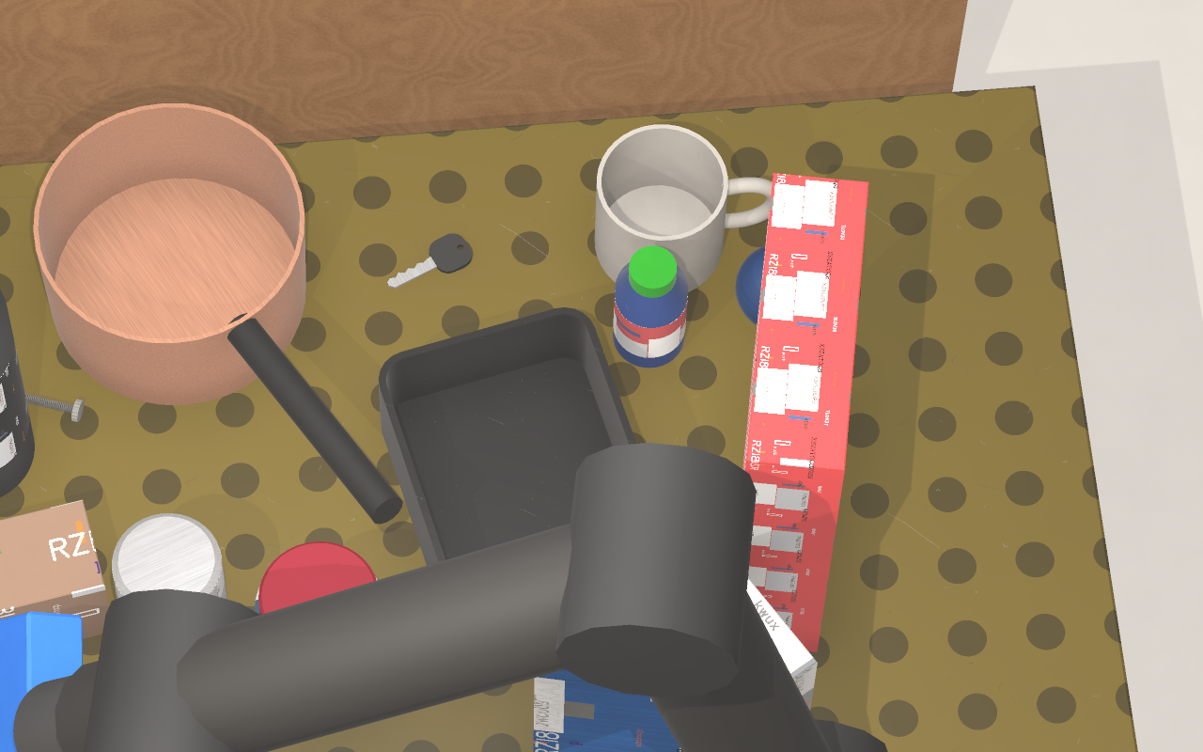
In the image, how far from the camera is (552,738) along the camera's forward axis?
2.963 metres

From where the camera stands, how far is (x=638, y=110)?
12.107 feet

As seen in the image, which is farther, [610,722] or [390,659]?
[610,722]

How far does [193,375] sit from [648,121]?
1.178 feet

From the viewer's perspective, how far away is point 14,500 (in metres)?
3.085

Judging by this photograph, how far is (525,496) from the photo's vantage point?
3090mm

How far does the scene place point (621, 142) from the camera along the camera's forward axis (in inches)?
122.56

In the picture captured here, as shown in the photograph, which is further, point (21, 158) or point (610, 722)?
point (21, 158)

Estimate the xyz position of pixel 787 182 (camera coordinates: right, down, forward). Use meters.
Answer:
(0.109, -0.114, 2.883)

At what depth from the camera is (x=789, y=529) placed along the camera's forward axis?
2.886 m

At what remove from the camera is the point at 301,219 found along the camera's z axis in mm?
3069

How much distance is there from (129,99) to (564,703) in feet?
2.821

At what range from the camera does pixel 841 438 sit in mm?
2812

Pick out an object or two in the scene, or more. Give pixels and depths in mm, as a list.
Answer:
- box [803, 390]: 2824 mm
- bolt [58, 405]: 3105 mm

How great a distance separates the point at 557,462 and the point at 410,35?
55.7 cm

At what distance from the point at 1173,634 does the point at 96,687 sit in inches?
49.66

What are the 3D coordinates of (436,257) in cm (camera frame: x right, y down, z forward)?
(-10.7, -7.7, 316.2)

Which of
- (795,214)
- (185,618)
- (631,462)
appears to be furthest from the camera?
(795,214)
